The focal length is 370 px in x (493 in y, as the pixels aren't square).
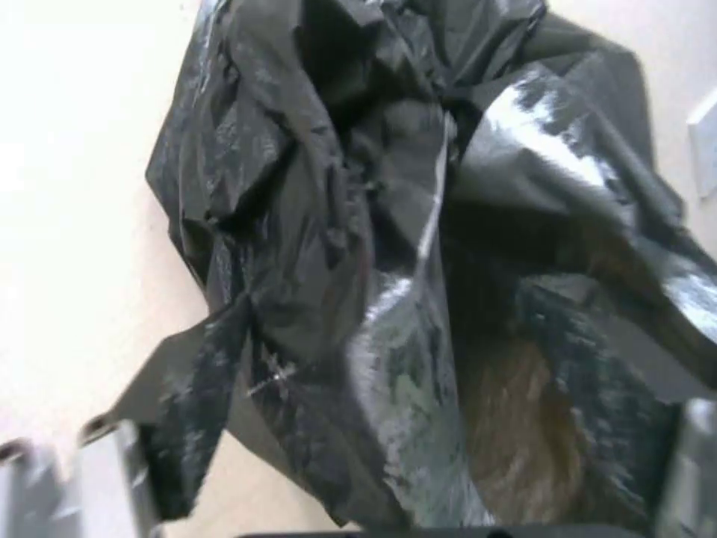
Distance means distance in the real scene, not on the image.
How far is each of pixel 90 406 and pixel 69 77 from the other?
0.535 ft

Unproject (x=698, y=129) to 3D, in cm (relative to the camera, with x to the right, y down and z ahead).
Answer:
(45.0, -14.5, 48.4)

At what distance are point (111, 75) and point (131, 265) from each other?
0.306 ft

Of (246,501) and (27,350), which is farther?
(246,501)

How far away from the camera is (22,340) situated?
232 millimetres

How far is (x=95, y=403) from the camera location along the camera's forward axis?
0.831 feet

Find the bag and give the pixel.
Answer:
[403,246]

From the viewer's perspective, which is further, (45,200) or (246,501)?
(246,501)

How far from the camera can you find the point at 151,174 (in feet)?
0.792

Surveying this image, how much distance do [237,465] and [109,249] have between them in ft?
0.520

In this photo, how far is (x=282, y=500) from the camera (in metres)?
0.325

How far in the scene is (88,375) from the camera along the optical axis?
0.249m

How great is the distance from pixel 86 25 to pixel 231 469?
25.8cm

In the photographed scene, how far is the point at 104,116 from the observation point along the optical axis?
0.767ft

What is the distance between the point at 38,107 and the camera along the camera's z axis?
0.221 meters

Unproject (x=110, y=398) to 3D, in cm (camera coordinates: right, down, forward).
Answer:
(-17.6, 6.6, 25.7)

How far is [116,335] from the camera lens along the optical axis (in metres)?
0.253

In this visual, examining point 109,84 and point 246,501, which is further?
point 246,501
